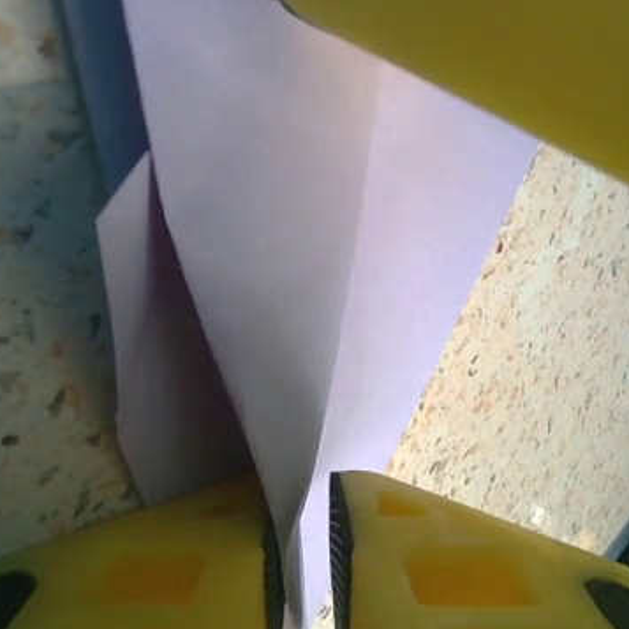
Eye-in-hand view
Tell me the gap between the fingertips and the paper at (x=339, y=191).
4.3 centimeters in a straight line.

